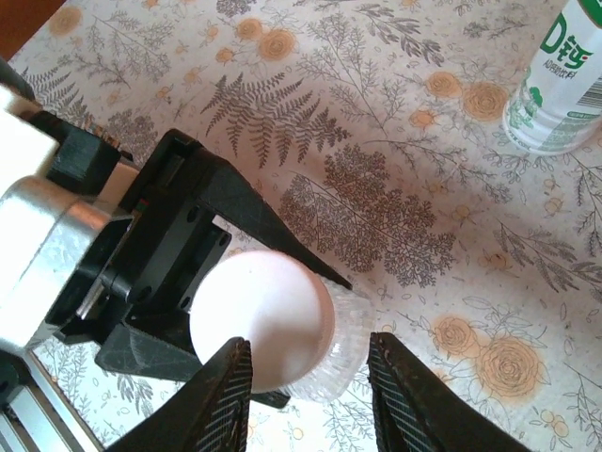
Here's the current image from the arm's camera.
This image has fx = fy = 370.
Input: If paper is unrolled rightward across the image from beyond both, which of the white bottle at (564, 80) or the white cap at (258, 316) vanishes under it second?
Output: the white bottle
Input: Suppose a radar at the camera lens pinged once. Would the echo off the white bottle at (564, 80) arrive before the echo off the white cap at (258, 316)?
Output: no
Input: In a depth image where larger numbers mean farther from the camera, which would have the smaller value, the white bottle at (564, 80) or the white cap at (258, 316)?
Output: the white cap
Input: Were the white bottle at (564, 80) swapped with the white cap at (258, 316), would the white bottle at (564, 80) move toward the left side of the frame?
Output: yes
